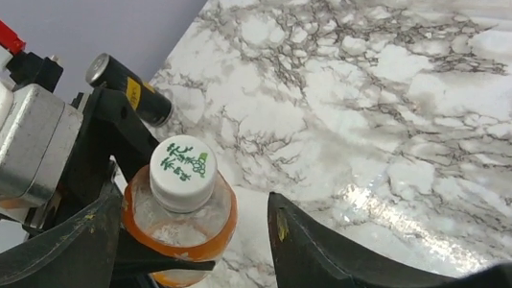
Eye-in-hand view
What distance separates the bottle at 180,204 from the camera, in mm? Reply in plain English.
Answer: It's roughly 168 millimetres from the lens.
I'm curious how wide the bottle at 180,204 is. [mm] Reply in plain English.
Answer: I'd put it at 62 millimetres.
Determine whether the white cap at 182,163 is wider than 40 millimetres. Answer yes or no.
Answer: No.
